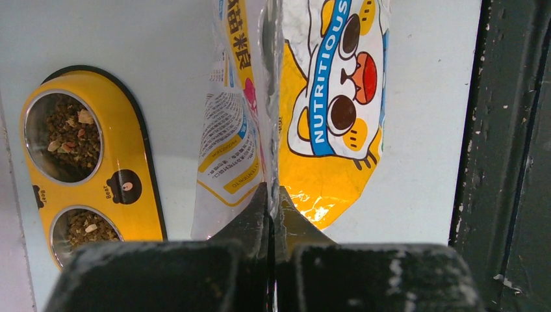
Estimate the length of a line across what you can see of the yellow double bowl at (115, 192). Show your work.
True span ≈ 23.8 cm
Edge pixels: (66, 68), (103, 218)
Apparent span = sqrt((103 - 66)^2 + (218 - 68)^2) = 154 px
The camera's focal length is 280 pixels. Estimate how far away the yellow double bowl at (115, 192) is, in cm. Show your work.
Depth = focal length * true span / apparent span = 280 * 23.8 / 154 = 43.3 cm
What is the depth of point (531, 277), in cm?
34.3
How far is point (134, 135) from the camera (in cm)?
40.9
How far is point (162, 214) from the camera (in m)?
0.44
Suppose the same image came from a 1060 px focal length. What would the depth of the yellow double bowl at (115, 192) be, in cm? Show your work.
Depth = focal length * true span / apparent span = 1060 * 23.8 / 154 = 163.8 cm
